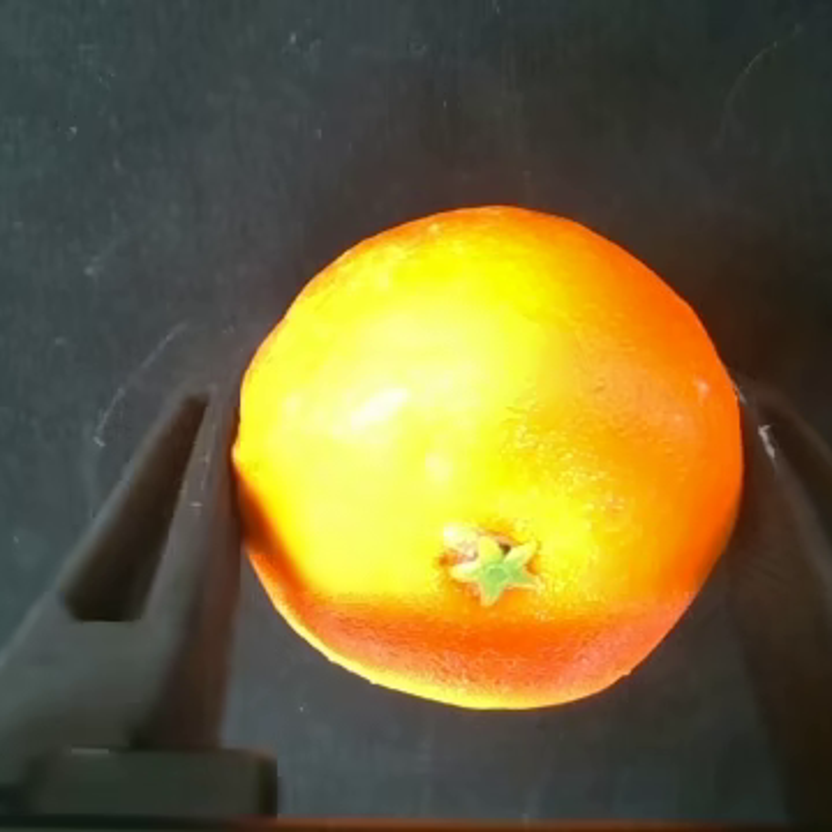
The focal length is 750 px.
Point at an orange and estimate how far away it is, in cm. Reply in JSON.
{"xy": [488, 458], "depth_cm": 8.7}
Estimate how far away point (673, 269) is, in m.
0.124
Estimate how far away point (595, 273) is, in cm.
9.6
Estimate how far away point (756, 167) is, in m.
0.116
